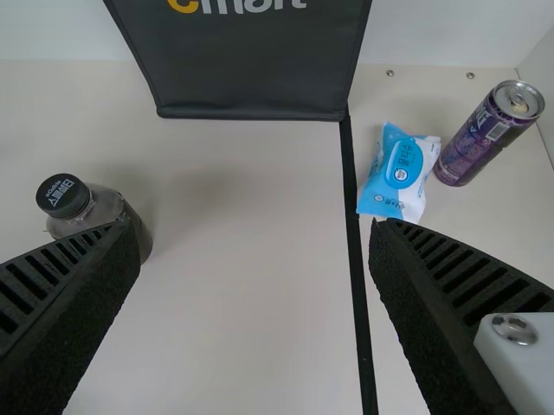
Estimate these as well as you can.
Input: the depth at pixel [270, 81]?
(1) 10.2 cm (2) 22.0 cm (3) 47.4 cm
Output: 3
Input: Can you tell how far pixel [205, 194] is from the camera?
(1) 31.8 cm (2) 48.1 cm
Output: 2
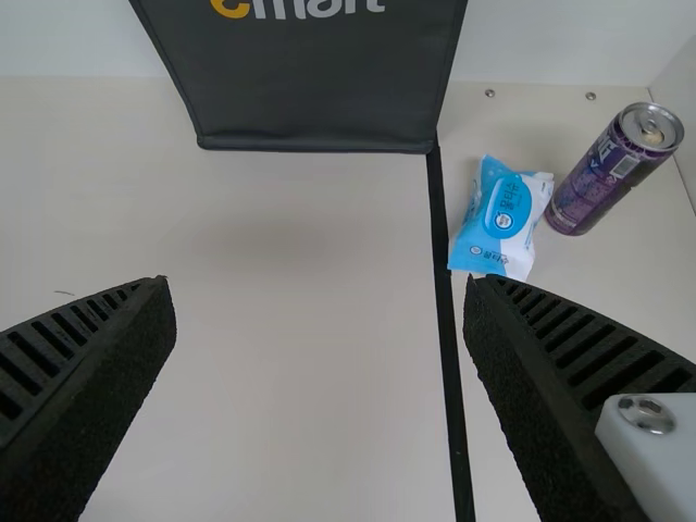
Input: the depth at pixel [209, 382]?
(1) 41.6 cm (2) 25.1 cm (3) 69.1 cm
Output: 1
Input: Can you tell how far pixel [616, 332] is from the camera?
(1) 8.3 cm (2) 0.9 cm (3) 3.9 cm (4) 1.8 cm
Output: 1
